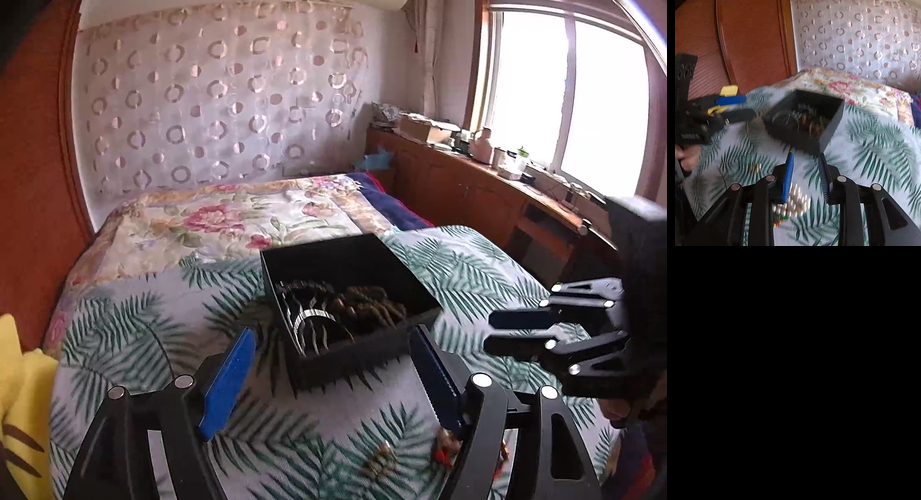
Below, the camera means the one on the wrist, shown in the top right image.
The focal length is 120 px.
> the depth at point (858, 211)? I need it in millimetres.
About 44 mm.
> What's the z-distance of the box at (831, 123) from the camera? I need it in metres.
About 0.186 m.
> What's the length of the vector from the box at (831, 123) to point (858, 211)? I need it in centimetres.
About 15.2 cm.
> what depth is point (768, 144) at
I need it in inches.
About 9.5 in.
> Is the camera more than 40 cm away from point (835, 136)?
Nope.
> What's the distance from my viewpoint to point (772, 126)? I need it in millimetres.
About 215 mm.
